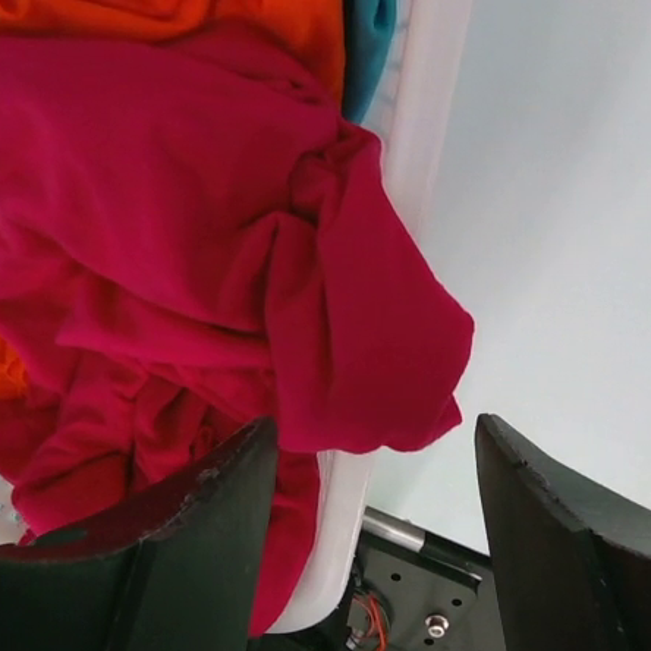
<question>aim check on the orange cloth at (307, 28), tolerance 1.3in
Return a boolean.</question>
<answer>false</answer>
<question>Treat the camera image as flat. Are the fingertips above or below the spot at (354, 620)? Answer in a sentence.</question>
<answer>The fingertips appear above the spot at (354, 620) in the camera image.</answer>
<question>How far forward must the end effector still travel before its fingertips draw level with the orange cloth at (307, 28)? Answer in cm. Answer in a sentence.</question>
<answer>The along-axis distance from the fingertips to the orange cloth at (307, 28) works out to 9.5cm.</answer>
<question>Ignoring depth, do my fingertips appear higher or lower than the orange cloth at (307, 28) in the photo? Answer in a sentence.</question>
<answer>In the photo, the fingertips appear lower than the orange cloth at (307, 28).</answer>
